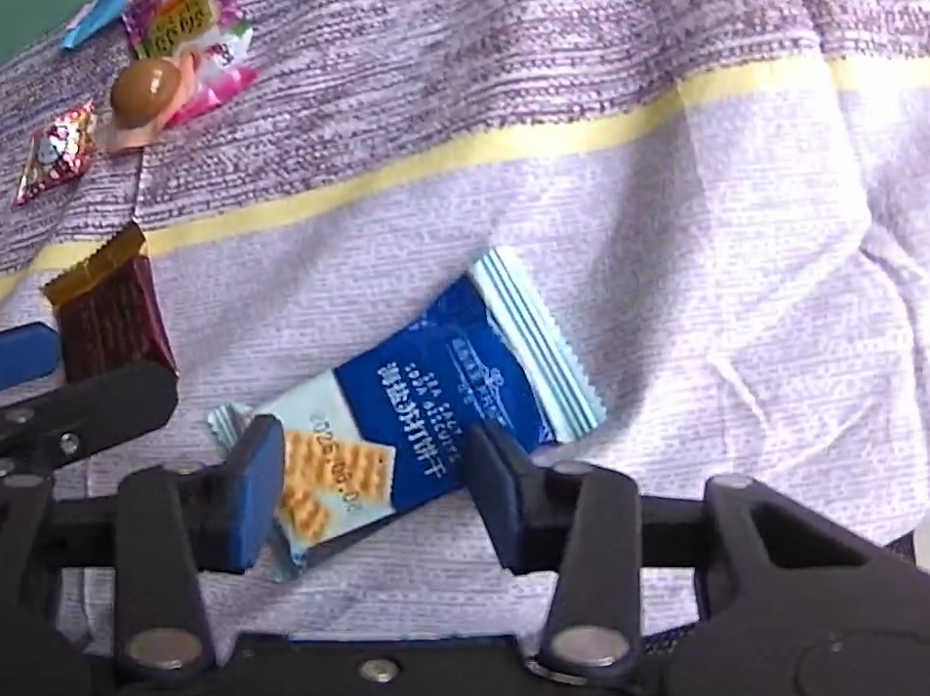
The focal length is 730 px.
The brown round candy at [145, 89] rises 1.9cm from the table.
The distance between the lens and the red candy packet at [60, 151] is 28.8cm.
